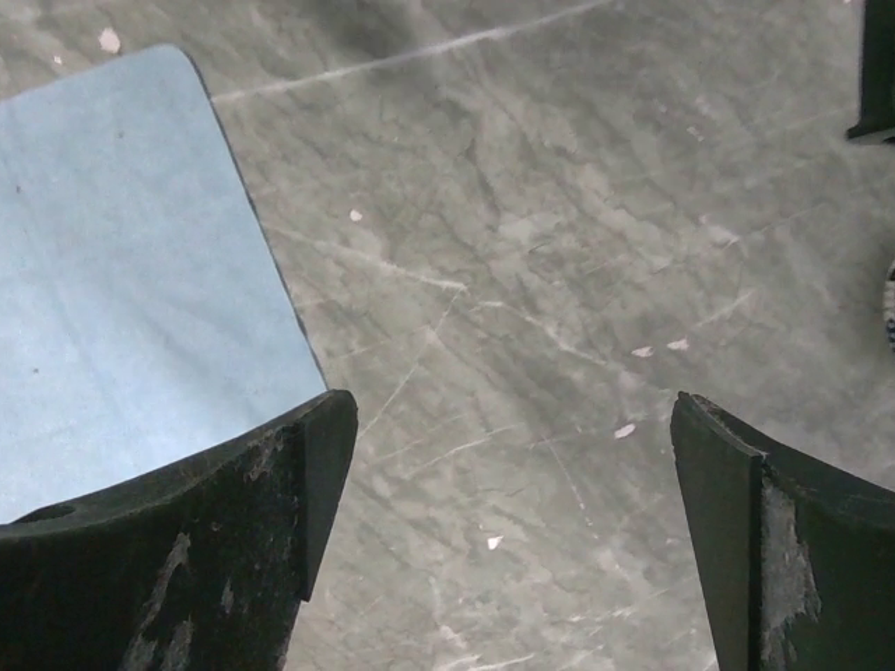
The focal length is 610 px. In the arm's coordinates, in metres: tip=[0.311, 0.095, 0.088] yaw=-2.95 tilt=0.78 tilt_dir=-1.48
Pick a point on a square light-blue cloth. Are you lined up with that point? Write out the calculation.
Square light-blue cloth: pixel (122, 350)
Spot straight below the gripper: (499, 362)
Error right in the picture ≈ -0.135 m
Error up in the picture ≈ 0.006 m
Picture right, in the arm's axes = (cos(yaw), sin(yaw)) = (cos(-2.95), sin(-2.95)) = (-0.982, -0.190)
Picture up, in the arm's axes = (-sin(yaw), cos(yaw)) = (0.190, -0.982)
Move = error right * picture right + error up * picture up = -0.135 * (-0.982, -0.190) + 0.006 * (0.190, -0.982) = (0.134, 0.020) m
Goal = tip + move = (0.311, 0.095) + (0.134, 0.020) = (0.445, 0.115) m
Distance to move = sqrt(0.134^2 + 0.020^2) = 0.135 m
Lined up (within 0.02 m)? 0.135 >= 0.02, so no
